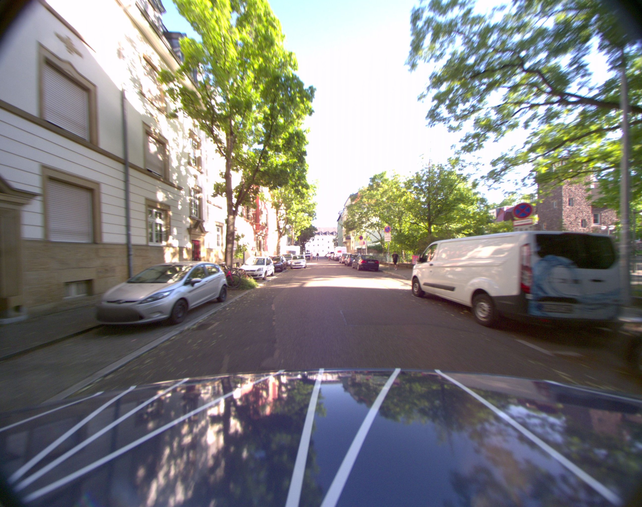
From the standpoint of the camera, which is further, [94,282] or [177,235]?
[177,235]

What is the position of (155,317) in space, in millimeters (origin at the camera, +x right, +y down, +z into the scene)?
(-3559, 1310, 4823)

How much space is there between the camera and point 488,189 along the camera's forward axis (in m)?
11.2

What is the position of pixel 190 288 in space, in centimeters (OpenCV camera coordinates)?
(-345, 85, 589)

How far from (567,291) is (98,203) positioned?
39.7 feet

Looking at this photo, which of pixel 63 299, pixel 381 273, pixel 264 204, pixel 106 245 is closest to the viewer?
pixel 63 299

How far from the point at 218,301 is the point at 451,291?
23.1 ft

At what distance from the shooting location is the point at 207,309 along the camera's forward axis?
24.2 ft

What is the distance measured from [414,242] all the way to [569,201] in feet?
114

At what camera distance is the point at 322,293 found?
30.5 ft

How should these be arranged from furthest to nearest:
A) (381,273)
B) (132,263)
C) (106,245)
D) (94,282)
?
1. (381,273)
2. (132,263)
3. (106,245)
4. (94,282)

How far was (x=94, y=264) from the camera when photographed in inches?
279

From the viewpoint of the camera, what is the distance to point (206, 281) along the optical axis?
685cm

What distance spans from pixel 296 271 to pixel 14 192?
654 inches

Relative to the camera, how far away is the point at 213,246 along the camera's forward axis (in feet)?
50.3

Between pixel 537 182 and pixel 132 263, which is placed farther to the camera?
pixel 537 182

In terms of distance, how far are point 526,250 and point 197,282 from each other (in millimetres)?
8008

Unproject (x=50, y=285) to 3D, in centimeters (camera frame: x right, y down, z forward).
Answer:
(-715, 78, 594)

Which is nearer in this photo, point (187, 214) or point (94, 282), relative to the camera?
point (94, 282)

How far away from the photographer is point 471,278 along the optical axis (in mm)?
5129

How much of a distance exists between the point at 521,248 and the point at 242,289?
9762mm

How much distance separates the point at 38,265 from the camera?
568cm

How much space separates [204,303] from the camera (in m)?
6.62
